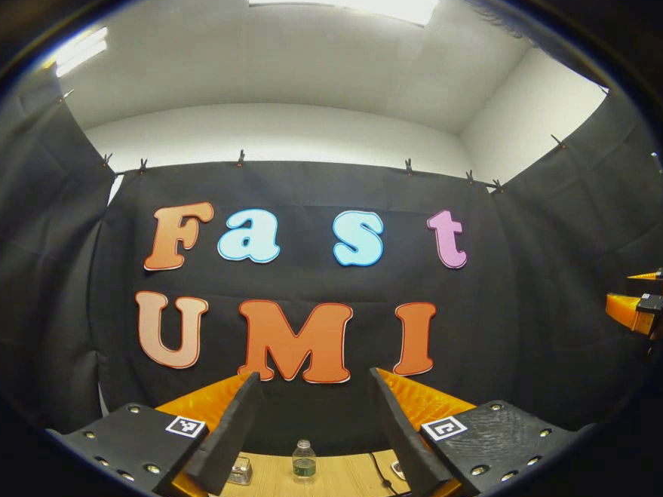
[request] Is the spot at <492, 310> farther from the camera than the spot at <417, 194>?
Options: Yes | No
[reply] No
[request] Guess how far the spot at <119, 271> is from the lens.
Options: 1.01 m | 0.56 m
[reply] 0.56 m
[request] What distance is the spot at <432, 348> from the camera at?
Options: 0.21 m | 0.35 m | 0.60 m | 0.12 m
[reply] 0.60 m
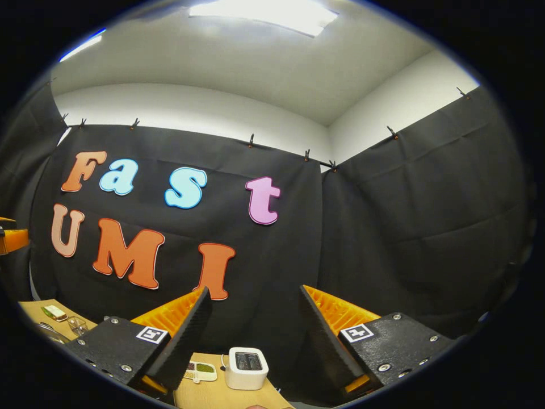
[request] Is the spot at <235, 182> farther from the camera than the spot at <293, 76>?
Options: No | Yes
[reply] No
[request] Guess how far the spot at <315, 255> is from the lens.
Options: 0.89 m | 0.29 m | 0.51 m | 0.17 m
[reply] 0.89 m
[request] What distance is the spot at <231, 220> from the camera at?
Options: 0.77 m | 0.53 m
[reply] 0.77 m
